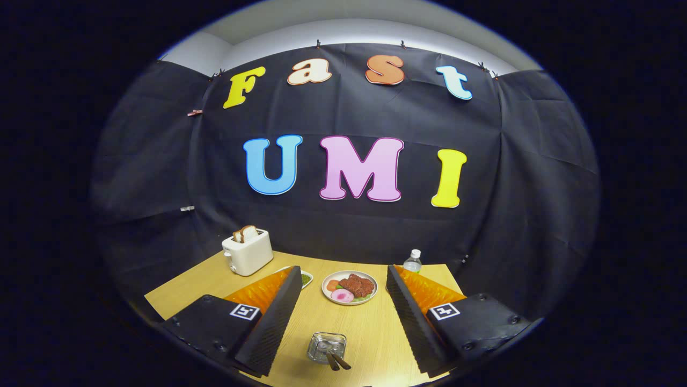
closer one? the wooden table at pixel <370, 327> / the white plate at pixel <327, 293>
wooden table
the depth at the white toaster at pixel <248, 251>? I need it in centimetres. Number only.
59.8
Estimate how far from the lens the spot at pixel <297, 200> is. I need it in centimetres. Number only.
78.2
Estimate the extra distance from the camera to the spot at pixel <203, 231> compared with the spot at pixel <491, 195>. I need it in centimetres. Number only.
17.5
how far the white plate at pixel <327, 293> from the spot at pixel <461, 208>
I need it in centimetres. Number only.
71.9
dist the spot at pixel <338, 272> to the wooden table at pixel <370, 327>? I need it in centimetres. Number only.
30.9
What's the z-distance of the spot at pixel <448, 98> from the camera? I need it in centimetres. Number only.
59.7
